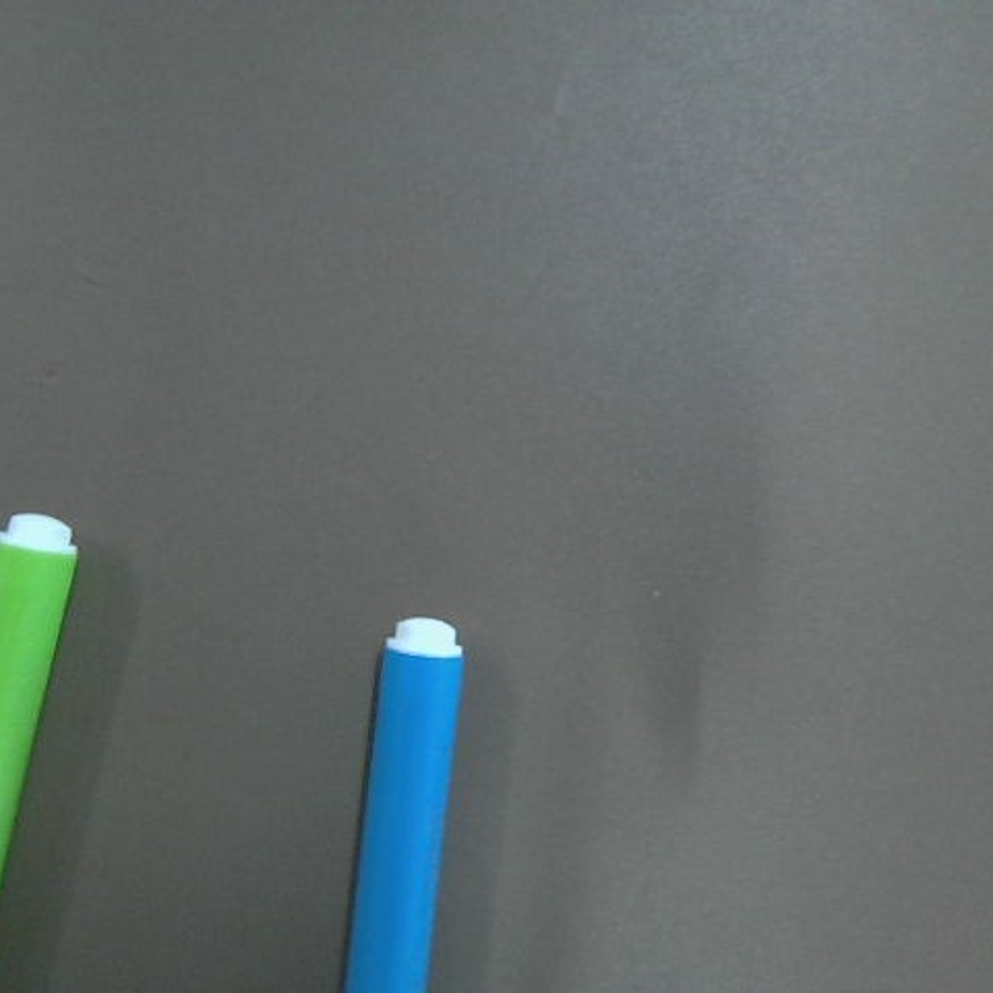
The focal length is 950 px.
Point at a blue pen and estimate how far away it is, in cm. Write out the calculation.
Position in the image: (423, 656)
Edges: (367, 803), (443, 812)
Span in pixels = √((443 - 367)² + (812 - 803)²) = 77 px
True span ≈ 1.4 cm
Depth = focal length · true span / span in pixels = 950 · 1.4 / 77 = 17.3 cm
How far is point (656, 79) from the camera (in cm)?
19.2
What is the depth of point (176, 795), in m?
0.181
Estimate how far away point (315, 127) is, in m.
0.189
